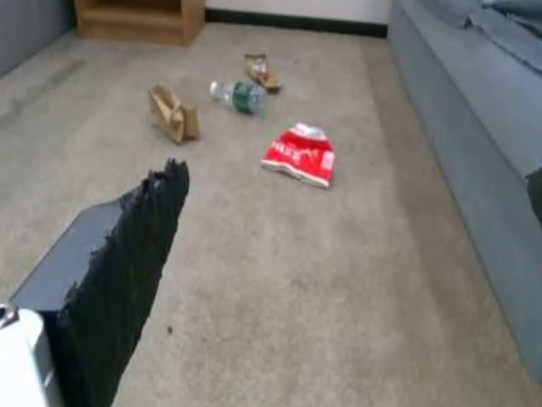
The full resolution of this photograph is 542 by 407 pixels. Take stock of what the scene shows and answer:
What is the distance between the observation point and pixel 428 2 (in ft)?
3.312

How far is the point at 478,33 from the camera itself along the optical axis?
0.690 m

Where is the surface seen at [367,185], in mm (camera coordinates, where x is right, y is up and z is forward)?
(220, 31, 905)

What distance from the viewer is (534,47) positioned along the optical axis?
56.8 centimetres

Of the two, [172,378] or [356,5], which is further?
[356,5]

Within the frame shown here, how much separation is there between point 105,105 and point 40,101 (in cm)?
16.3

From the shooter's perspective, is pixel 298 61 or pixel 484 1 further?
pixel 298 61

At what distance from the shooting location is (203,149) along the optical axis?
1005mm

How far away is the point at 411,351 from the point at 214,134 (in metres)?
0.661

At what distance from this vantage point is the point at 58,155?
3.169ft

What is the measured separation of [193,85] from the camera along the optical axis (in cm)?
129.7

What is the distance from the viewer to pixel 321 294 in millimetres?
669

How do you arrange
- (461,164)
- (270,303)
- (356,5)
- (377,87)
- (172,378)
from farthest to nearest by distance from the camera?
(356,5)
(377,87)
(461,164)
(270,303)
(172,378)

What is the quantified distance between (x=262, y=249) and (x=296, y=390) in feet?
0.793

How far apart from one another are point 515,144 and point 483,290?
218mm

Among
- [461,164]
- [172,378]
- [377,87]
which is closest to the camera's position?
[172,378]

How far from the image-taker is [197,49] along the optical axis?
60.60 inches

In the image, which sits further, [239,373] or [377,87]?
[377,87]

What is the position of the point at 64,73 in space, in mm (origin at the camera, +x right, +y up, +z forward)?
(-619, 300, 1315)

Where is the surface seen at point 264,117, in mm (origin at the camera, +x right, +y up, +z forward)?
(-14, 181, 1146)

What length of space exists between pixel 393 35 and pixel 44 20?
125.6 cm

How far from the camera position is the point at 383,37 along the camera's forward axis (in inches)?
70.13

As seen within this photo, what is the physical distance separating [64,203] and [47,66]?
2.217ft
